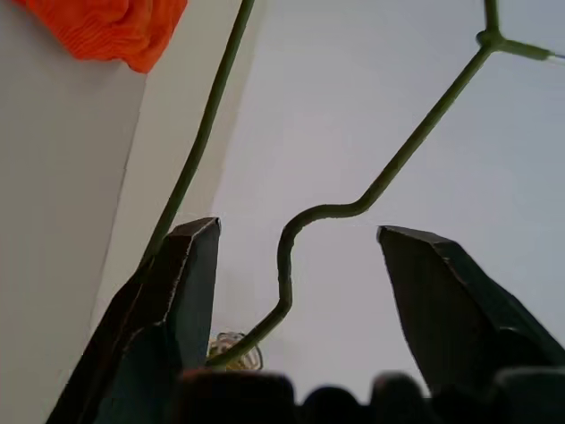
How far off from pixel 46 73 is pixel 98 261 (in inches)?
8.86

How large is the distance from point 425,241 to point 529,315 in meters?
0.023

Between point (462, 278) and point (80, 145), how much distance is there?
13.15 inches

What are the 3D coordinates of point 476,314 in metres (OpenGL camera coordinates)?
(0.035, -0.018, -0.063)

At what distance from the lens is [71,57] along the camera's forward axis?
26.7cm

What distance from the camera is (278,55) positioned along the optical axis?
70.0cm

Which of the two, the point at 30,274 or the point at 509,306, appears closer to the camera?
the point at 509,306

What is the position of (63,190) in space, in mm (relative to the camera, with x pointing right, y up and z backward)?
(-194, 19, -309)

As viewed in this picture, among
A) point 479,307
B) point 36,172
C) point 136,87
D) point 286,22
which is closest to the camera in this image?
point 479,307

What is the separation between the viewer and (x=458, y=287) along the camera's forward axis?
0.067 meters

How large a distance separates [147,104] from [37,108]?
16.6 cm

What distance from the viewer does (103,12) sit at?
0.749ft

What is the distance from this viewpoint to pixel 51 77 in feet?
0.834

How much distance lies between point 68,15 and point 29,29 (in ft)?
0.099

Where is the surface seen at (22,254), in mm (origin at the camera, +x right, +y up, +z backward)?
(-211, -35, -282)

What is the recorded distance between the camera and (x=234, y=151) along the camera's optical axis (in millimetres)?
725

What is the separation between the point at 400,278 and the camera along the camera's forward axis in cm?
9.0

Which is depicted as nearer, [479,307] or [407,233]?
[479,307]

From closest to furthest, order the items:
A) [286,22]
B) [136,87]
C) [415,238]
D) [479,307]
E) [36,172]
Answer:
[479,307] → [415,238] → [36,172] → [136,87] → [286,22]

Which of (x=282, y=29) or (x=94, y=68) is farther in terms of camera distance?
(x=282, y=29)

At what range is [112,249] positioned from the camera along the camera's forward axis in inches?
16.73

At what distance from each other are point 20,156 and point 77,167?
0.068 m

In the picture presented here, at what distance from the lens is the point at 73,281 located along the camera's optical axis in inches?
14.43
